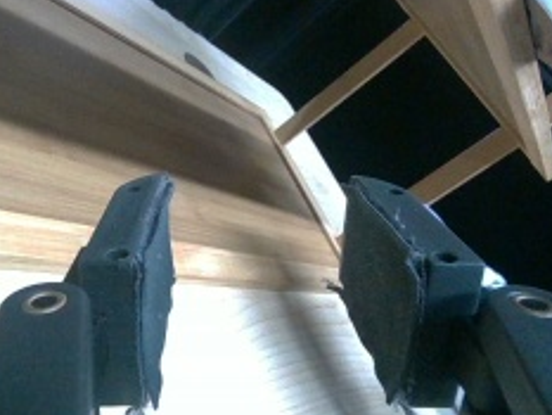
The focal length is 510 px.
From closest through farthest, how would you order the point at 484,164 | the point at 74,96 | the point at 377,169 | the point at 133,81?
1. the point at 74,96
2. the point at 133,81
3. the point at 484,164
4. the point at 377,169

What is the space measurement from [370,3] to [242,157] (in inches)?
45.45

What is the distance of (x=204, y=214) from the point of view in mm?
327

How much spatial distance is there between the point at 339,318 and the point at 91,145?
245 millimetres

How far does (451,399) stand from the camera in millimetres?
85

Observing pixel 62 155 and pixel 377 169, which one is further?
pixel 377 169

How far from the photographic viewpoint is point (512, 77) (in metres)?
0.248

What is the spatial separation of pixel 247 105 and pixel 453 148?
846mm

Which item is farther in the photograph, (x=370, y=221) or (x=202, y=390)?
(x=202, y=390)

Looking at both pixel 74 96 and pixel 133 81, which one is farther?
pixel 133 81

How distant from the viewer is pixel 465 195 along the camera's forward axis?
4.127 feet

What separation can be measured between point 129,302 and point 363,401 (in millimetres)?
322

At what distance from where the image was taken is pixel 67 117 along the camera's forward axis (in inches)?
10.36

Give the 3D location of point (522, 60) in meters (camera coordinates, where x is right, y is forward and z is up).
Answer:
(0.102, 0.227, 0.062)

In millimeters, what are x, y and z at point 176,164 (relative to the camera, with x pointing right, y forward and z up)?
(-66, 335, 28)

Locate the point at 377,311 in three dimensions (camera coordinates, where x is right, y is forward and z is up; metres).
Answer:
(0.017, 0.092, -0.018)

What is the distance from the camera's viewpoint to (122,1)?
0.454 meters

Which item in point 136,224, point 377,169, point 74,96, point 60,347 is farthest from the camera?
point 377,169

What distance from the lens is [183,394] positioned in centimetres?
21.9

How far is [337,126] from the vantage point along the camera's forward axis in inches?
54.97

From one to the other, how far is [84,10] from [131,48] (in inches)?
1.92

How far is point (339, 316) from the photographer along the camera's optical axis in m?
0.421
